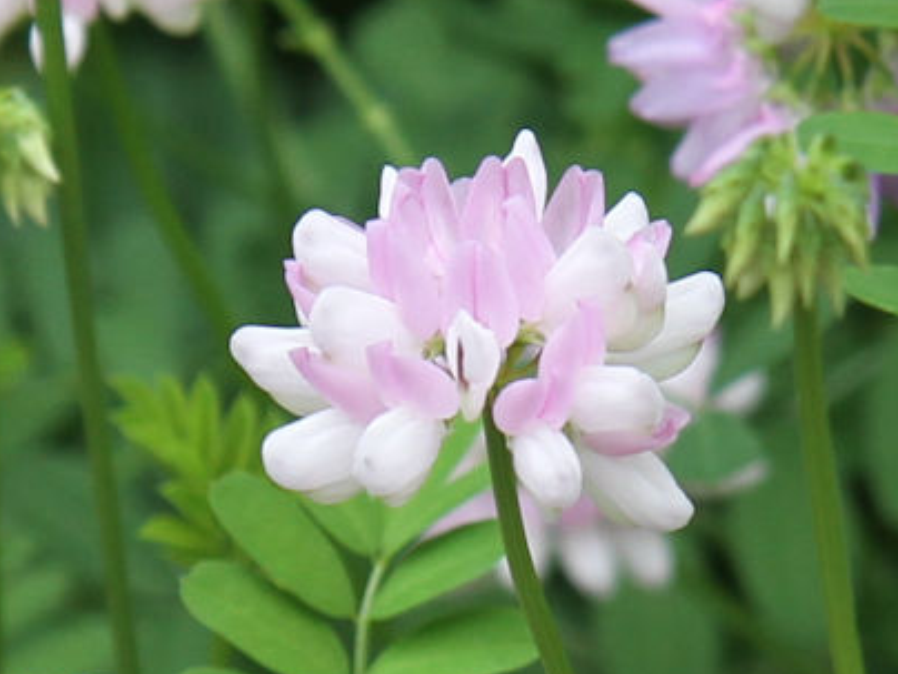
the pink and white flower cluster at (485, 337) real width: 3.0 cm
the green flower bud at (787, 221) real width: 1.2 cm
the green leaflet at (454, 650) z distance from camera: 23.6 cm
